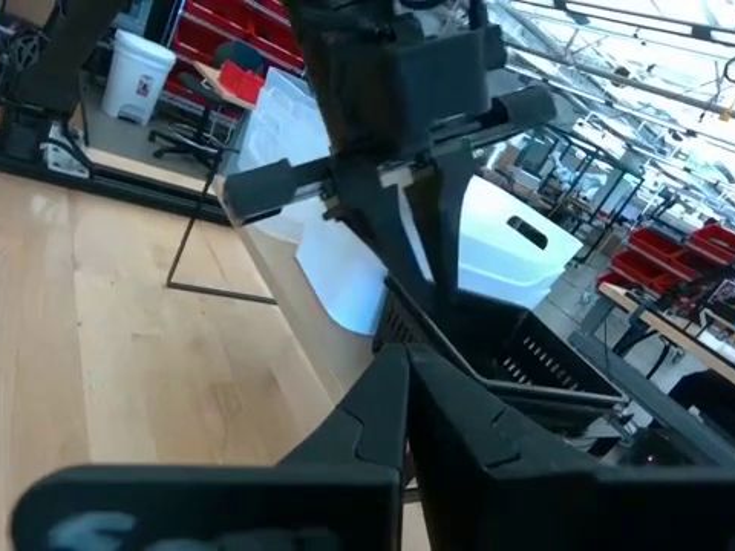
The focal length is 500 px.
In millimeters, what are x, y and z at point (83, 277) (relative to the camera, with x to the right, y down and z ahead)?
(-292, 2, 495)

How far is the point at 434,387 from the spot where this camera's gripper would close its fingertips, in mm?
28

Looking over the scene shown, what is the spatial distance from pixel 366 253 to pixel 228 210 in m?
0.13

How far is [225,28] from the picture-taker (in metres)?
3.45

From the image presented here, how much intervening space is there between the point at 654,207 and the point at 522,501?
4699 millimetres

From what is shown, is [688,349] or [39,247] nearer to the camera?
[39,247]

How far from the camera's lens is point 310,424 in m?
0.48

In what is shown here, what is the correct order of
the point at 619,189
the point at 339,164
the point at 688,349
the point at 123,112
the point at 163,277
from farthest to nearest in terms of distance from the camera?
the point at 619,189 > the point at 123,112 > the point at 688,349 > the point at 163,277 > the point at 339,164

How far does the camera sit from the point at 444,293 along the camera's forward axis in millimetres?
279

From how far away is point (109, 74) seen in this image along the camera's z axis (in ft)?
9.95

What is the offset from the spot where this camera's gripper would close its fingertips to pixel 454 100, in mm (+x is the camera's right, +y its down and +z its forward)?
(28, -91, 94)

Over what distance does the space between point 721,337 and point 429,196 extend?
2850mm

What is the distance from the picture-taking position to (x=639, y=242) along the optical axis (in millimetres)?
3575

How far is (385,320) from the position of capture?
13.27 inches

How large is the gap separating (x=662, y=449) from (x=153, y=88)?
3455 millimetres

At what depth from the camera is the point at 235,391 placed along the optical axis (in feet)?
1.53

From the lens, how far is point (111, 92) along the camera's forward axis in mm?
3080

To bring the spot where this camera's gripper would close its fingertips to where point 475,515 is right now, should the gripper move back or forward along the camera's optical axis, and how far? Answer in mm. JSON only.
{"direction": "back", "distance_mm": 48}

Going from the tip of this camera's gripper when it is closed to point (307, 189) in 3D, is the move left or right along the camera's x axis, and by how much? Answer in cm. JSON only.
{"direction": "left", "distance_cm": 3.6}

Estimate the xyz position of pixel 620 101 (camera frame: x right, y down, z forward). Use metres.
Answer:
(2.299, -1.580, 4.529)

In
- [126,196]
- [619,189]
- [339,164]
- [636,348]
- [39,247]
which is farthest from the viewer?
[619,189]

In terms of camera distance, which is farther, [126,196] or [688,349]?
[688,349]

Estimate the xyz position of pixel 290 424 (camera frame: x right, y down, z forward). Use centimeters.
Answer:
(-7.4, 14.2, 46.7)

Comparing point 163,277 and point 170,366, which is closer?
point 170,366

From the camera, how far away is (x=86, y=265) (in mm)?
515

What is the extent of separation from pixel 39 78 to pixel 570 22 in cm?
505.5

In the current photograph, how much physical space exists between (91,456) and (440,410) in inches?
13.68
